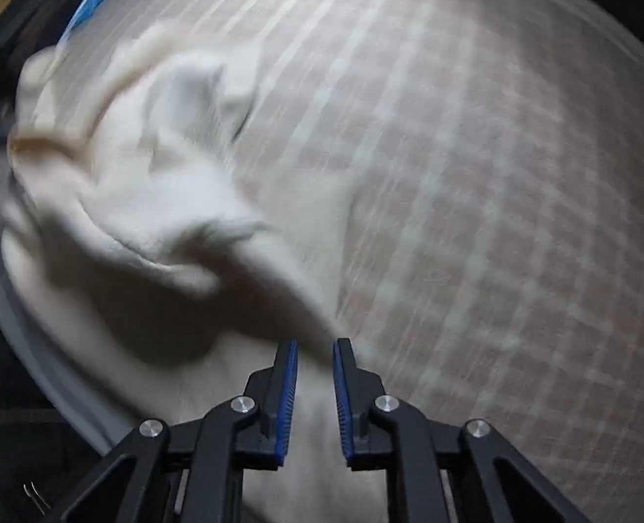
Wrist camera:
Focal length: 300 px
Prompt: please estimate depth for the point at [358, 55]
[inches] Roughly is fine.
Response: 9 inches.

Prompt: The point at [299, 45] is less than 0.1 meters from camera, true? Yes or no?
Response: No.

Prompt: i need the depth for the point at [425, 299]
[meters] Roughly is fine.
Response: 0.19 meters.

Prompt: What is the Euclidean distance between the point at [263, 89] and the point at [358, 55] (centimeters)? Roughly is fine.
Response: 9 centimeters.

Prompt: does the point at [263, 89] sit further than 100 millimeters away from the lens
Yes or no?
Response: Yes.

